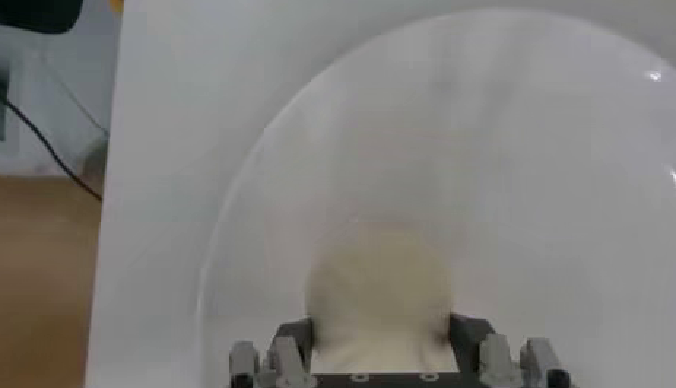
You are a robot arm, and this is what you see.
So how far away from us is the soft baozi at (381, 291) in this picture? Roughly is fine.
Around 23 centimeters
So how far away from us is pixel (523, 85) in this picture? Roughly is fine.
Around 24 centimeters
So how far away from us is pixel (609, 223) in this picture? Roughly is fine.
Around 26 centimeters
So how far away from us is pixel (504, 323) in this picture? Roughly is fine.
Around 25 centimeters
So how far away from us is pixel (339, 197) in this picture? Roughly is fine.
Around 24 centimeters
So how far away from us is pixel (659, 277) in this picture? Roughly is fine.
Around 26 centimeters
